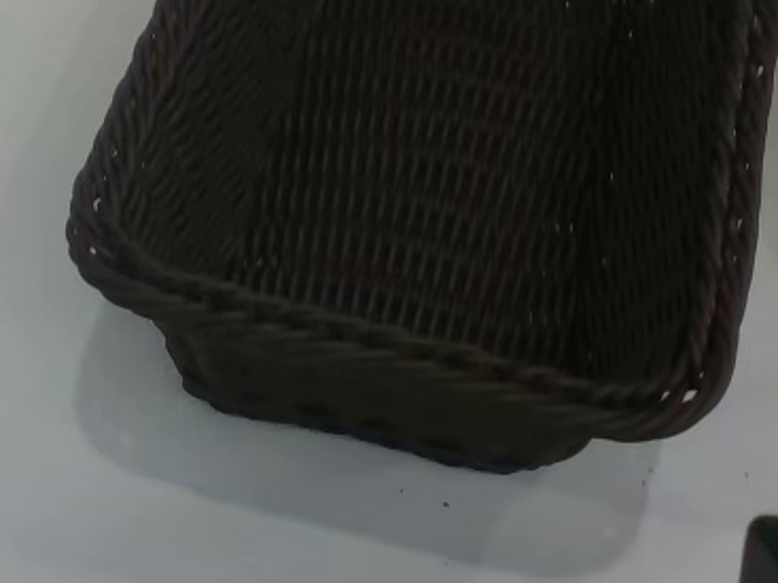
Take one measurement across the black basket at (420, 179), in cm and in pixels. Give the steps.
True size ≈ 20.6 cm
Opposite edges: (126, 76), (762, 151)
Apparent size = sqrt((762 - 126)^2 + (151 - 76)^2) = 640 px
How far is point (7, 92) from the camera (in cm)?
54.7
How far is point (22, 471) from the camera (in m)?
0.450
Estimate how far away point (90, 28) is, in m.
0.571
